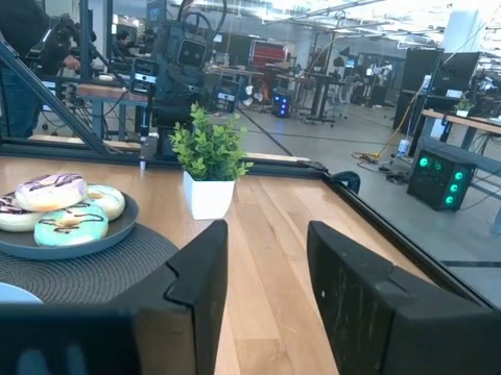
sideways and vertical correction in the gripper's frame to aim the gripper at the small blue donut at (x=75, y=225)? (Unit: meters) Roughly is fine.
0.20 meters left, 0.13 meters down

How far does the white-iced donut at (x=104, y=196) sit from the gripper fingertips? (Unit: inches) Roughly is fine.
about 17 inches

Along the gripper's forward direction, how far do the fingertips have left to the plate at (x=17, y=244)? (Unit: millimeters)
about 234 millimeters

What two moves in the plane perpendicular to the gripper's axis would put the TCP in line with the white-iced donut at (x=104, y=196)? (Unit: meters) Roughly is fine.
0.19 meters left, 0.13 meters down

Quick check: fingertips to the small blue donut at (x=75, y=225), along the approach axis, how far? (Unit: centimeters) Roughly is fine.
about 27 centimeters

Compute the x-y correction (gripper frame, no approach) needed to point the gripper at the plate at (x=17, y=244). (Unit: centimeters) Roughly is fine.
25 centimeters left, 13 centimeters down

